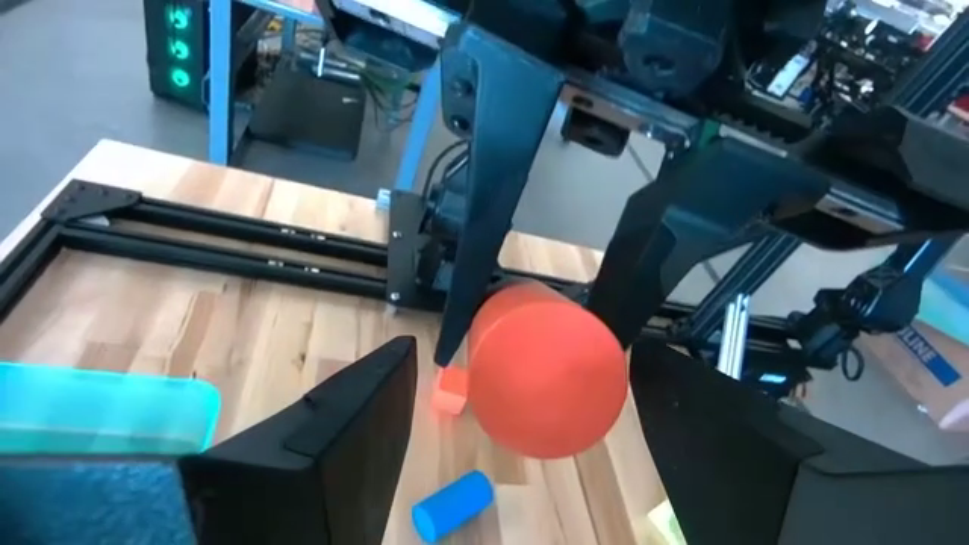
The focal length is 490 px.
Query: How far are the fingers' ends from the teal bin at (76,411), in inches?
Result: 15.0 in
